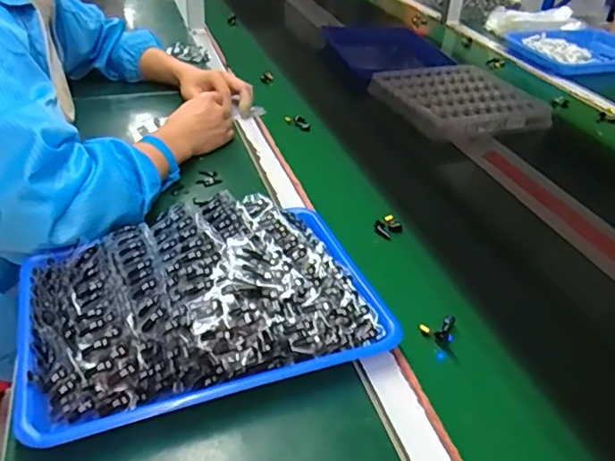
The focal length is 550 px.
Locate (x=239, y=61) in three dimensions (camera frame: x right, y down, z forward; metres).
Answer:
(-0.182, -0.450, 1.450)

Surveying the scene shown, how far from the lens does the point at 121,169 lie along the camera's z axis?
647 mm

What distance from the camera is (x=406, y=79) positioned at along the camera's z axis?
1.07m

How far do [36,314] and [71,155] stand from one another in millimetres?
191

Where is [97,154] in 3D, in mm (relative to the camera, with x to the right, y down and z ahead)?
(-242, -88, 631)

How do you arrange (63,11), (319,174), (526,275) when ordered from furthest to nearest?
(319,174), (526,275), (63,11)

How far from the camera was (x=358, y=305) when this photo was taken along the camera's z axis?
0.53 m

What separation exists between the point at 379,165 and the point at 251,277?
755mm

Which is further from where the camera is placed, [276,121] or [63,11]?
[276,121]

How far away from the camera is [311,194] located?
1210 mm

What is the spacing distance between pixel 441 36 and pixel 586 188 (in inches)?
33.26

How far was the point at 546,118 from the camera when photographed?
0.96 meters

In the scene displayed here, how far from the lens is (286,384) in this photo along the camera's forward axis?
500 millimetres

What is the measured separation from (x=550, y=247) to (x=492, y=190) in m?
0.15

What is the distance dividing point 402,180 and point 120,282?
776 mm

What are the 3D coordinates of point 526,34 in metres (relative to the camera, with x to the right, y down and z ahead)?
(0.544, -0.489, 1.360)

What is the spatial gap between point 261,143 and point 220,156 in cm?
7.1

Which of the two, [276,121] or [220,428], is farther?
[276,121]

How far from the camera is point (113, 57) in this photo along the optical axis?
40.35 inches

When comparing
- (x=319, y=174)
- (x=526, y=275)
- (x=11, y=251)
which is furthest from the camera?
(x=319, y=174)

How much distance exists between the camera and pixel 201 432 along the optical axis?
460 millimetres

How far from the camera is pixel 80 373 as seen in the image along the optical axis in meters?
0.46

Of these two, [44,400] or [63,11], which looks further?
[63,11]
